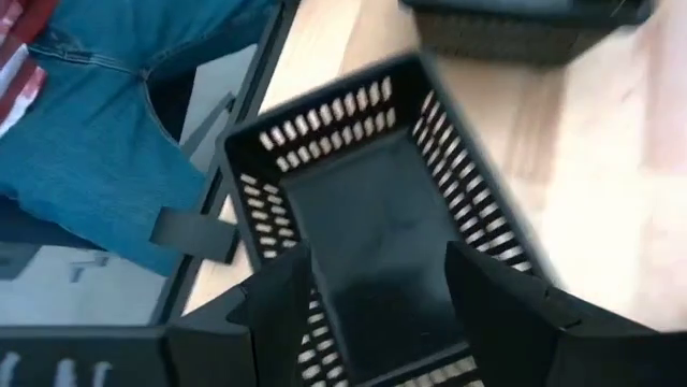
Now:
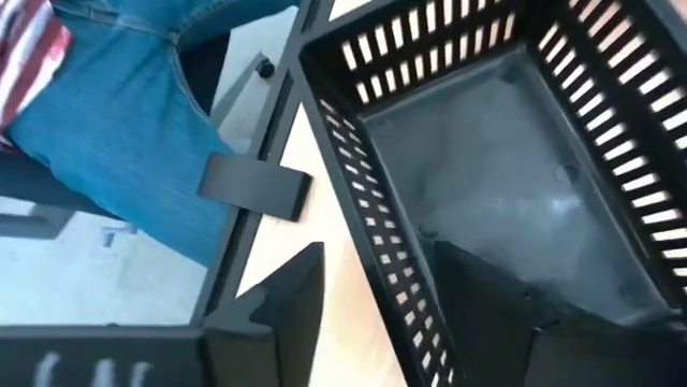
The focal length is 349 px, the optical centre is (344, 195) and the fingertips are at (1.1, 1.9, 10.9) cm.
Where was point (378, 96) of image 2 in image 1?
[295, 166]
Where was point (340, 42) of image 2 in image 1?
[258, 132]
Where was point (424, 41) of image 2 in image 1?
[324, 129]
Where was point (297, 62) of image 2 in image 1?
[223, 149]
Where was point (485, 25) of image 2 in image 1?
[372, 117]
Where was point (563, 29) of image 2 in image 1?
[424, 123]
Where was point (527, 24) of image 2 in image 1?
[407, 114]
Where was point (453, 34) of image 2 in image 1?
[349, 123]
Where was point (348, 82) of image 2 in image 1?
[269, 157]
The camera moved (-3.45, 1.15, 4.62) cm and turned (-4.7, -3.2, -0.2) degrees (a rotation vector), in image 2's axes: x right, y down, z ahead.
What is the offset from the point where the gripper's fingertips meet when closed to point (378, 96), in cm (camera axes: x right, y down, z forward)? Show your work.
Same point in image 1: (295, 166)
Lens distortion: small
Without the rotation = (295, 166) rotated by (4.7, 3.2, 0.2) degrees = (315, 137)
Shift in x = 315 - 378 = -63 px
Pixels from centre = 315 - 344 = -29 px
Depth = (focal length × move right - pixels from centre × move ahead) / shift = (349 × (-3.45) - (-29) × 4.62) / (-63) = (-1204.05 - (-133.98)) / (-63) = -1070.07 / (-63) = 17.0 cm
Right of the camera = (x - centre x) × depth / focal length = (378 - 344) × 17.0 / 349 = 1.7 cm
Down from the camera = (y - centre y) × depth / focal length = (96 - 195) × 17.0 / 349 = -4.8 cm
Offset = (right, down, depth) - fingertips = (1.7, -4.8, 17.0) - (1.1, 1.9, 10.9) = (0.6, -6.7, 6.1) cm
Would closing now pinch that exact spot? no
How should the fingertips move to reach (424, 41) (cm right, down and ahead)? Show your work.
Same point in image 1: (324, 129)
Lens distortion: small
Without the rotation = (324, 129) rotated by (4.7, 3.2, 0.2) degrees = (344, 99)
Shift in x = 344 - 424 = -80 px
Pixels from centre = 344 - 344 = 0 px
Depth = (focal length × move right - pixels from centre × move ahead) / shift = (349 × (-3.45) - 0 × 4.62) / (-80) = (-1204.05 - 0) / (-80) = -1204.05 / (-80) = 15.1 cm
Right of the camera = (x - centre x) × depth / focal length = (424 - 344) × 15.1 / 349 = 3.5 cm
Down from the camera = (y - centre y) × depth / focal length = (41 - 195) × 15.1 / 349 = -6.7 cm
Offset = (right, down, depth) - fingertips = (3.5, -6.7, 15.1) - (1.1, 1.9, 10.9) = (2.4, -8.6, 4.2) cm
Would closing now pinch that exact spot? no
